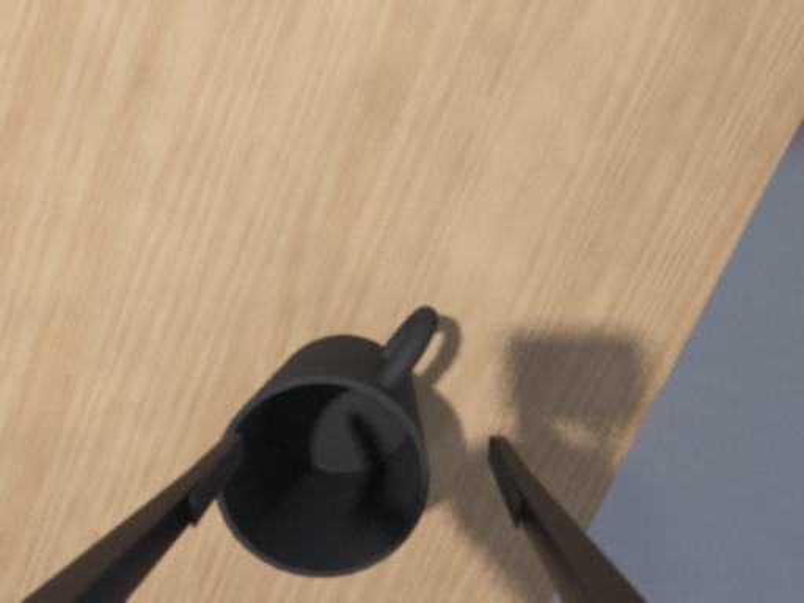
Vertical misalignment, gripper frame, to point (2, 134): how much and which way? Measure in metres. Seen from the wrist camera, point (2, 134) sits off the gripper axis vertically, at 0.124 m up.
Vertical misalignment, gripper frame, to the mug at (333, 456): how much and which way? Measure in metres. Seen from the wrist camera, the mug at (333, 456) sits off the gripper axis vertically, at 0.057 m down.
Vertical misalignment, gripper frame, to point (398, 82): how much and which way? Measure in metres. Seen from the wrist camera, point (398, 82) sits off the gripper axis vertically, at 0.152 m up.
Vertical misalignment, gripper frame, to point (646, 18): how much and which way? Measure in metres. Seen from the wrist camera, point (646, 18) sits off the gripper axis vertically, at 0.186 m up.
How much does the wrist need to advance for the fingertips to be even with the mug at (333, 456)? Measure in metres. Measured along the approach axis, the fingertips are short of the mug at (333, 456) by 0.094 m.
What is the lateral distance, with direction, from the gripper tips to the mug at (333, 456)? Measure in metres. The lateral offset of the mug at (333, 456) from the gripper fingertips is 0.027 m left.
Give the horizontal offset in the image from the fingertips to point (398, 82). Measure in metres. The sideways correction needed to align the end effector with point (398, 82) is 0.011 m right.
